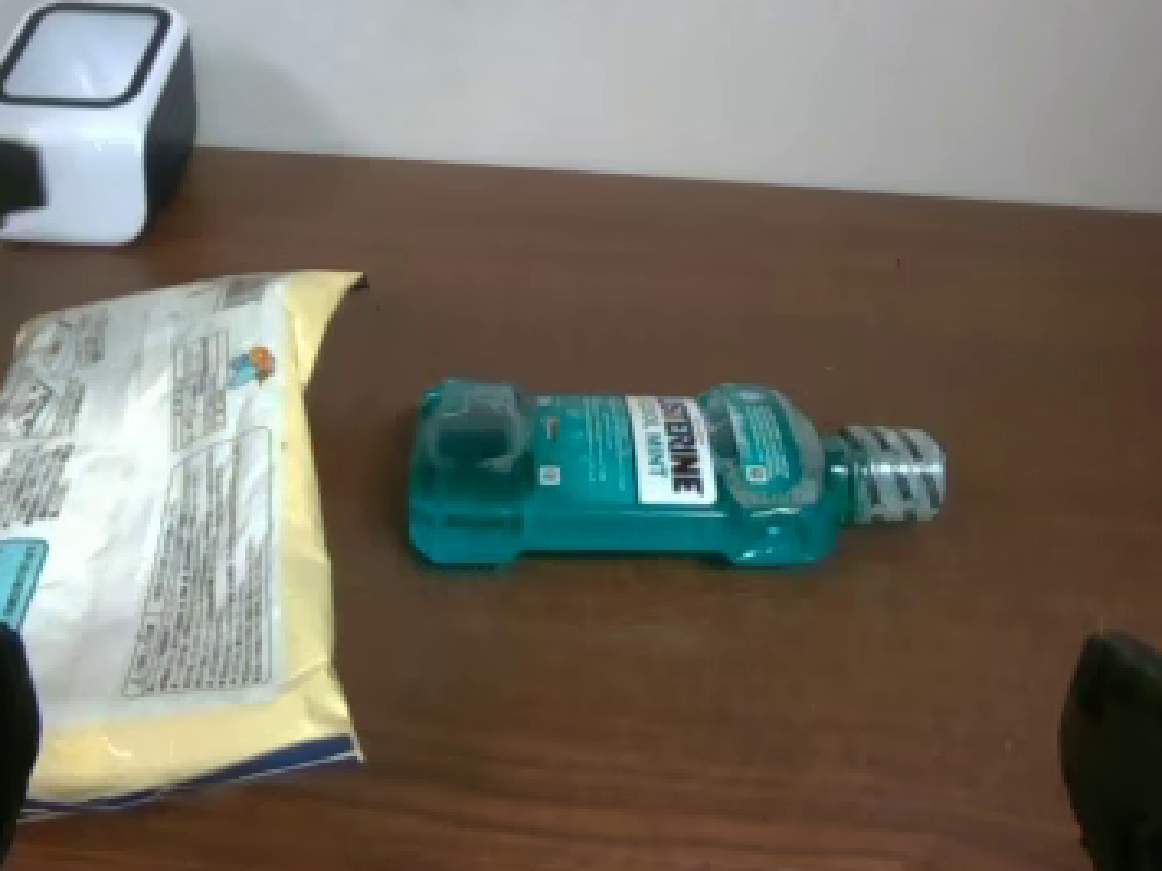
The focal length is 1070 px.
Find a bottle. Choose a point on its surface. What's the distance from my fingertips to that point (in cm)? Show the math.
Where the fingertips would meet: pixel (541, 684), depth ≈ 9.5 cm
Bottle: pixel (564, 473), depth ≈ 33.2 cm
Ahead = object depth - fingertip depth = 33.2 - 9.5 = 23.7 cm
Right of the fingertips ≈ 0.7 cm
Down from the fingertips ≈ 2.1 cm
Total distance = √(ahead² + right² + down²) = √(23.7² + 0.7² + 2.1²) = 23.8 cm
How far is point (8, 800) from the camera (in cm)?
9.1
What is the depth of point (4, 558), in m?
0.296
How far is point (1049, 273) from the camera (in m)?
0.544
